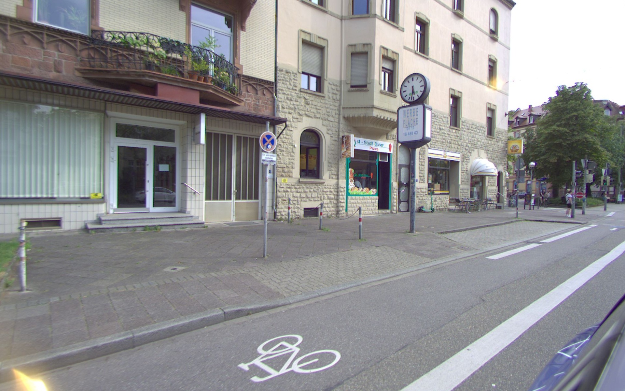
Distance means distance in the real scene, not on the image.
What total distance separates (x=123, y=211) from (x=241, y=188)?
3800 millimetres

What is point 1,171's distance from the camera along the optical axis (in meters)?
7.80

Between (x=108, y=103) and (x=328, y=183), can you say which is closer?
(x=108, y=103)

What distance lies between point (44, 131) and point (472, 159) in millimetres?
22250

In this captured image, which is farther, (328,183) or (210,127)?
(328,183)

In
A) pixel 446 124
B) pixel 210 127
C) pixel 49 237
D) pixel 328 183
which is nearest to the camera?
pixel 49 237

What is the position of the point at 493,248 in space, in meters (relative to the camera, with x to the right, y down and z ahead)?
(5.27, 1.56, 9.19)

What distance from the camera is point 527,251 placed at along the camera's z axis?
865 cm

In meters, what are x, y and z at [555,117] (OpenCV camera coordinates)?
(28.42, -8.24, 37.19)

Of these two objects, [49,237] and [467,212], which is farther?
[467,212]

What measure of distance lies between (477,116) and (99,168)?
22.0 metres

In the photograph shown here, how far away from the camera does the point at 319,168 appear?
14092 mm

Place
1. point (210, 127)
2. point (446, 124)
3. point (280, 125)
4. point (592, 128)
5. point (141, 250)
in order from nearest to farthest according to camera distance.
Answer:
point (141, 250), point (210, 127), point (280, 125), point (446, 124), point (592, 128)

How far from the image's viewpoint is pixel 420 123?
411 inches

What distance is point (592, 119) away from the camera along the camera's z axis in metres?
34.8

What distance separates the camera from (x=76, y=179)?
870 centimetres

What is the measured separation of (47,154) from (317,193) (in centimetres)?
890

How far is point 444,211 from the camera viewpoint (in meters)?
18.1

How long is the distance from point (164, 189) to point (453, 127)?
16865 millimetres

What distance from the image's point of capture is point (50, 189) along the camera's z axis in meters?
8.38

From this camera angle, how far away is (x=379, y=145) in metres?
15.6

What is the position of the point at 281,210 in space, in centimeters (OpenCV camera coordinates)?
(-105, 71, 1253)

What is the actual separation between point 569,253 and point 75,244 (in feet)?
39.0
